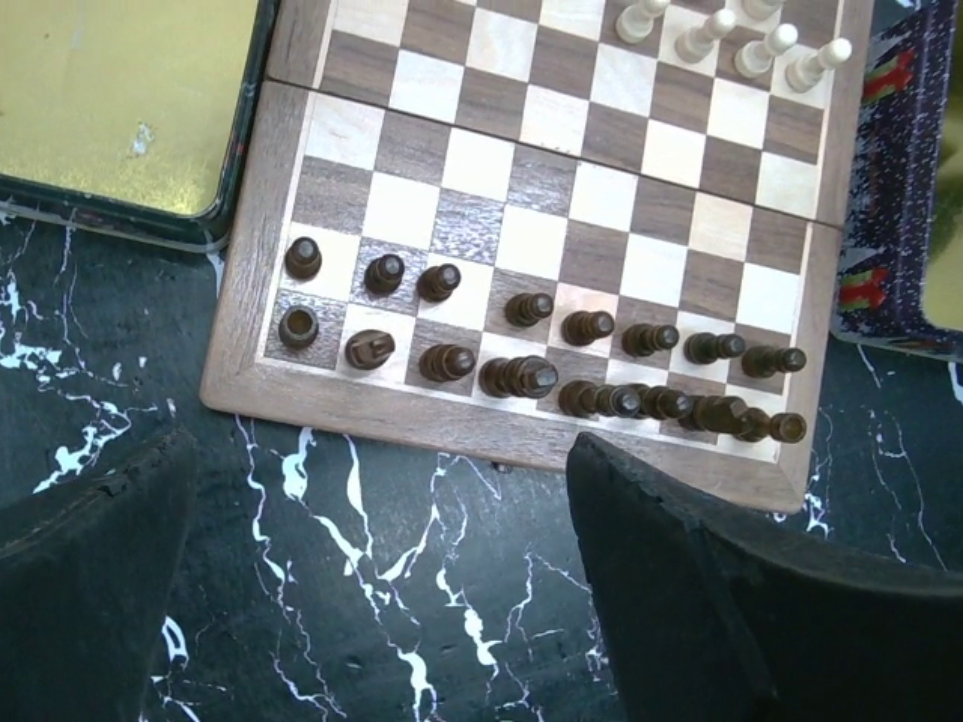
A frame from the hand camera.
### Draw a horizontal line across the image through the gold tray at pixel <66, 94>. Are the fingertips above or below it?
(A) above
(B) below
B

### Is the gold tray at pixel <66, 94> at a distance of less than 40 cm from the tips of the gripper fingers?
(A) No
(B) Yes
B

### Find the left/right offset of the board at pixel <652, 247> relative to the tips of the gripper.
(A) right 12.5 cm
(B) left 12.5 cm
A

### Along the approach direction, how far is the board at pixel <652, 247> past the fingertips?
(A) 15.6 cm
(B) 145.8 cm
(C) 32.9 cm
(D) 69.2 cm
A

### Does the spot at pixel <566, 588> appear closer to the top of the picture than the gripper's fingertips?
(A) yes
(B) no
B

